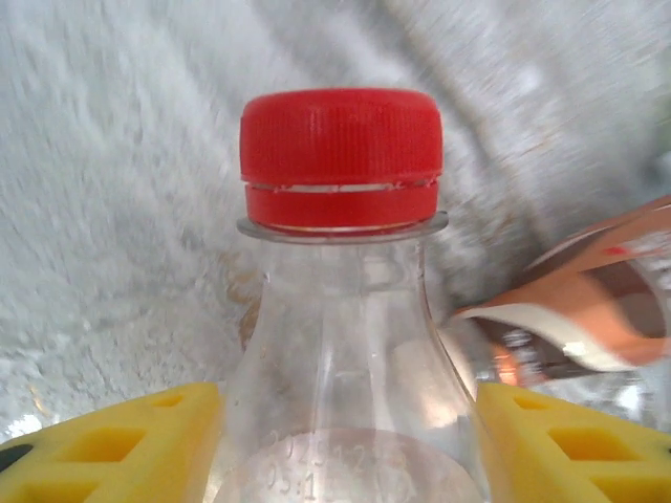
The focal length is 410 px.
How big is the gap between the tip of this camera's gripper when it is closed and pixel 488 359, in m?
0.069

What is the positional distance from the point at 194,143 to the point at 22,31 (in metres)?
0.053

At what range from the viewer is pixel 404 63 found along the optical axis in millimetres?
160

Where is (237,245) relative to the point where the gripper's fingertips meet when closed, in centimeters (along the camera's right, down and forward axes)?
(-3.6, -3.7, 4.7)

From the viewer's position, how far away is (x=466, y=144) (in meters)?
0.173

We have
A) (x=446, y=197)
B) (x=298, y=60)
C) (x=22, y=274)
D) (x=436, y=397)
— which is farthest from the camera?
(x=446, y=197)

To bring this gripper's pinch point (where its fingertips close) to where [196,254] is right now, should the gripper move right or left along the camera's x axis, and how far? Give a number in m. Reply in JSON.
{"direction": "left", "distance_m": 0.049}

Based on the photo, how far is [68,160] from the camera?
0.394 feet

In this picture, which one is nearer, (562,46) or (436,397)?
(436,397)

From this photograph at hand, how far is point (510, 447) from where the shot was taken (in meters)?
0.073

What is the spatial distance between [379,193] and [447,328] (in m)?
0.097

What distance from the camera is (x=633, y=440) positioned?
0.212 feet

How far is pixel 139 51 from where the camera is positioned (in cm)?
12.6

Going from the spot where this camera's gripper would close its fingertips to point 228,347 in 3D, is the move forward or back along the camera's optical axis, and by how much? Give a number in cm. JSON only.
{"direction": "forward", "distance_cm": 4.7}

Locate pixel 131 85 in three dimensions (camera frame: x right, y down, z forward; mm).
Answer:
(-64, -51, 125)

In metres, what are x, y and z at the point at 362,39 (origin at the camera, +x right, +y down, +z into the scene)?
(0.008, -0.080, 0.153)

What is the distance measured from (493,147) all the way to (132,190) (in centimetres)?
14.3

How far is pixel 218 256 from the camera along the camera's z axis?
0.137 meters

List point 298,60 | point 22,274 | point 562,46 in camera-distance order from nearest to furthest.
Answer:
1. point 22,274
2. point 298,60
3. point 562,46

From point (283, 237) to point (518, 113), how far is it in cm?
15.2

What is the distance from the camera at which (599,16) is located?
7.81 inches

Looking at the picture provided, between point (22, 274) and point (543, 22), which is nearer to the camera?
point (22, 274)

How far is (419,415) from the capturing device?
0.077m

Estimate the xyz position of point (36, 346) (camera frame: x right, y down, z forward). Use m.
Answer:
(-0.089, 0.028, 0.119)

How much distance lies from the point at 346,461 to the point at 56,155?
11.6cm

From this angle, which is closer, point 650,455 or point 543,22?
point 650,455
